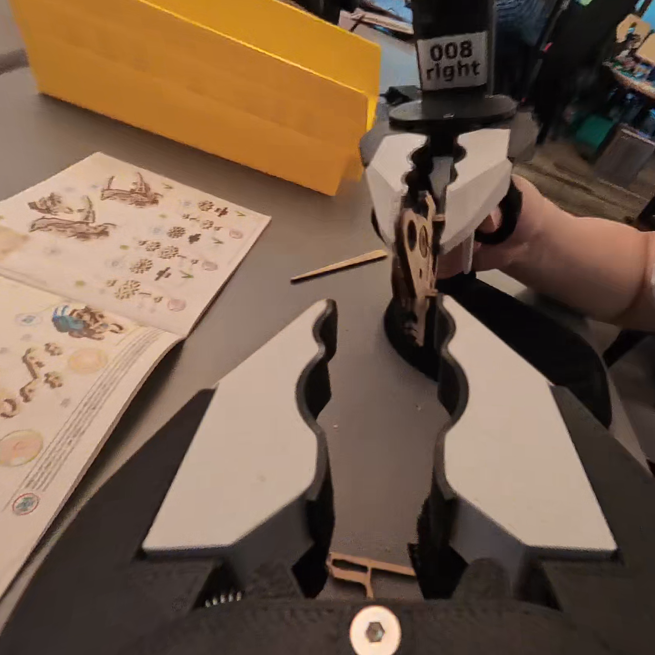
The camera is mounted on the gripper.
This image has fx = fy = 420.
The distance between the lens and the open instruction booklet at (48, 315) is 23.3 cm.
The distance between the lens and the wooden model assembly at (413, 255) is 14.0 cm.
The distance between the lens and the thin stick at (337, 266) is 34.4 cm.
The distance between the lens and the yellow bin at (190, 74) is 37.2 cm.
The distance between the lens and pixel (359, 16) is 128.5 cm.
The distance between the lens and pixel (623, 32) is 376.5 cm.
